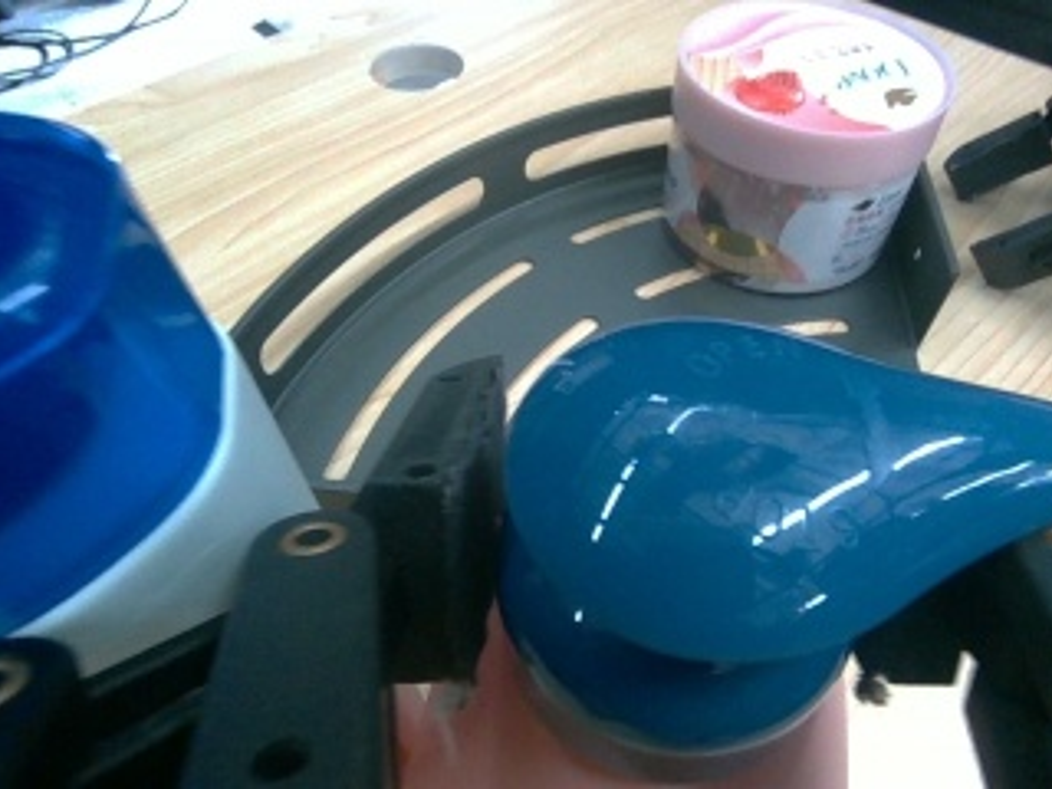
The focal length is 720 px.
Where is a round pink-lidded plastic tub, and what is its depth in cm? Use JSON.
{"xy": [813, 83], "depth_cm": 24.0}
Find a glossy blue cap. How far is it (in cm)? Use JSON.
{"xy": [761, 481], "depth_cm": 6.7}
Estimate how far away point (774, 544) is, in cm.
6.4
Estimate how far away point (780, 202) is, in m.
0.242
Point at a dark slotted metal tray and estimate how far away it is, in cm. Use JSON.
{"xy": [540, 261], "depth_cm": 28.5}
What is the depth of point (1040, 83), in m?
0.389
